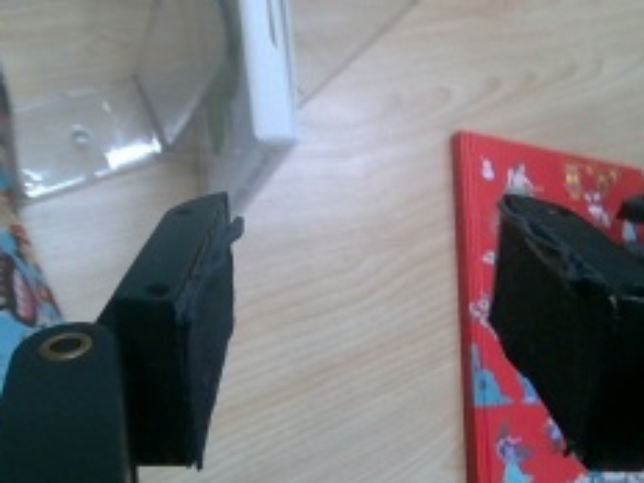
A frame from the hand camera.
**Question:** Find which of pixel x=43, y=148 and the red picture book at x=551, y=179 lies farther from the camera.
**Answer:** the red picture book at x=551, y=179

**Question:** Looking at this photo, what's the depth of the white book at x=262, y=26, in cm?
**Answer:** 20.5 cm

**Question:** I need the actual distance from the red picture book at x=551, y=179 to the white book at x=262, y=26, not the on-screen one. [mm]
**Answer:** 288 mm

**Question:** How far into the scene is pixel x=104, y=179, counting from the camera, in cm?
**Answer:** 30.3 cm

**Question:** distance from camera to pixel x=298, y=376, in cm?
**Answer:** 32.8 cm

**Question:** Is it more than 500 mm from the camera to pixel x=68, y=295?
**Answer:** no

